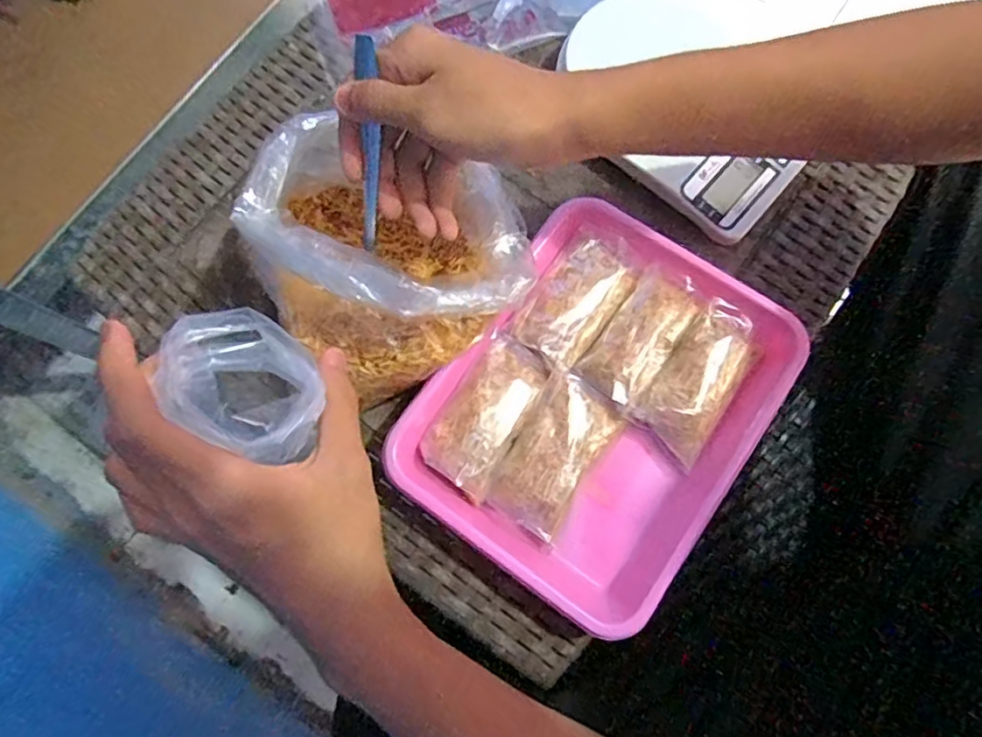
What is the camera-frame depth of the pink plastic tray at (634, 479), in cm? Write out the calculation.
Edges: (690, 251), (496, 564)
Real span parallel to the image plane ≈ 22.6 cm
Span in pixels = sqrt((690 - 496)^2 + (564 - 251)^2) = 368 px
Focal length ≈ 590 px
Depth = focal length * real span / span in pixels = 590 * 22.6 / 368 = 36.2 cm
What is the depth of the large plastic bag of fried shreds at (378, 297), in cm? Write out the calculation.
Edges: (272, 134), (477, 340)
Real span parallel to the image plane ≈ 16.7 cm
Span in pixels = sqrt((477 - 272)^2 + (340 - 134)^2) = 291 px
Depth = focal length * real span / span in pixels = 590 * 16.7 / 291 = 33.9 cm
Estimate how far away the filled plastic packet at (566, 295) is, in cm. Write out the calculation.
Edges: (622, 242), (541, 353)
Real span parallel to the image plane ≈ 8.7 cm
Span in pixels = sqrt((622 - 541)^2 + (353 - 242)^2) = 137 px
Depth = focal length * real span / span in pixels = 590 * 8.7 / 137 = 37.5 cm
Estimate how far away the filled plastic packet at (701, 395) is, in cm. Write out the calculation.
Edges: (740, 311), (661, 441)
Real span parallel to the image plane ≈ 9.2 cm
Span in pixels = sqrt((740 - 661)^2 + (441 - 311)^2) = 152 px
Depth = focal length * real span / span in pixels = 590 * 9.2 / 152 = 35.7 cm
